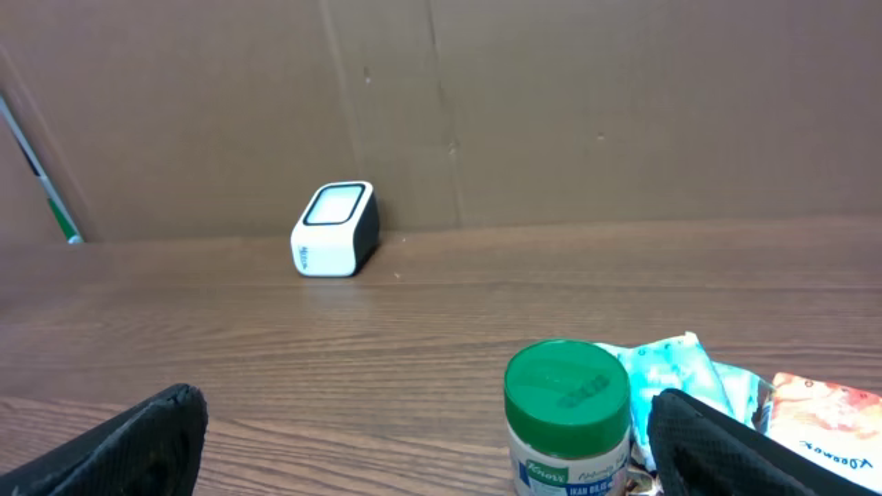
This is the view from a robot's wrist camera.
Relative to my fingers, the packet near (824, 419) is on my right.
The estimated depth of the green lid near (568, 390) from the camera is 23.1 cm.
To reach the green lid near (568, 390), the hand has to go right.
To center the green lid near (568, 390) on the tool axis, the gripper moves 6.8 cm right and 9.3 cm down.
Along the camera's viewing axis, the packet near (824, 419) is 25.6 cm out.
